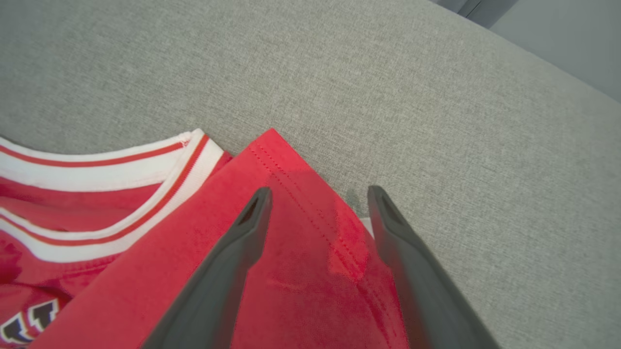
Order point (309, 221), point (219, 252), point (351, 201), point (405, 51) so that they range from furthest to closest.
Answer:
1. point (405, 51)
2. point (351, 201)
3. point (309, 221)
4. point (219, 252)

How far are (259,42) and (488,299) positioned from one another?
0.747ft

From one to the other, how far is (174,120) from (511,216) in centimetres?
22.9

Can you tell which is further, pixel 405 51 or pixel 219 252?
pixel 405 51

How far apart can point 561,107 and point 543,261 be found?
12.0 cm

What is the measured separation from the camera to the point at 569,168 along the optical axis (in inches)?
6.60

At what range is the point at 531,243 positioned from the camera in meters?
0.15

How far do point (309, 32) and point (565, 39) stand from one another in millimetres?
520

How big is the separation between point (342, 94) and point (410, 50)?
0.214 ft

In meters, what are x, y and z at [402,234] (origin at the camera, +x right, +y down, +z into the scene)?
(0.031, 0.020, 0.079)

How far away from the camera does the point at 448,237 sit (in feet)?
0.49

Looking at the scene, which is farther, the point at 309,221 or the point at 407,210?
the point at 407,210

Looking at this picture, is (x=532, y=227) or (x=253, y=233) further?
(x=532, y=227)

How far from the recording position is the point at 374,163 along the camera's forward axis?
0.15 meters

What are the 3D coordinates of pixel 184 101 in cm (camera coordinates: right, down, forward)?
(-8.1, -4.7, 15.2)

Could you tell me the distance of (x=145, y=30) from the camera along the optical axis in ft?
0.52

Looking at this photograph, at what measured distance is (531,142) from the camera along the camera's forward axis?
16.8cm

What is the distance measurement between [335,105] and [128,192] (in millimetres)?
138

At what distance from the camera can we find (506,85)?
6.96 inches

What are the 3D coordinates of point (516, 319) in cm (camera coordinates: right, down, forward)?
(13.4, 9.5, 14.8)

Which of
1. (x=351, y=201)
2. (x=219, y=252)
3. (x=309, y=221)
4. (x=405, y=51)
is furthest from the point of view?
(x=405, y=51)

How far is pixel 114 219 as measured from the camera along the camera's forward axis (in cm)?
12.9

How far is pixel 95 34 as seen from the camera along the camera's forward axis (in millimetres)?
155
